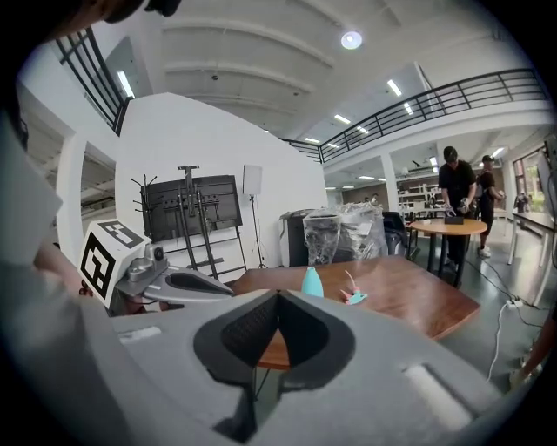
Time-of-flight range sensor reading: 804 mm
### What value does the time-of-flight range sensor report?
804 mm

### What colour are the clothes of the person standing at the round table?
The person's clothes are black.

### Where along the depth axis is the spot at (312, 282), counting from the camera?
41.5 cm

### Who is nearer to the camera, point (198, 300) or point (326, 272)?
point (198, 300)

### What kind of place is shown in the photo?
It is a large indoor workspace with a high ceiling and a railed upper level.

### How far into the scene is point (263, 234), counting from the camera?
195.6 cm

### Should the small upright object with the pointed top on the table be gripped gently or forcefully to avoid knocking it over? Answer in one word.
Gently

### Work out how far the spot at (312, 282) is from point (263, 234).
158.2 cm

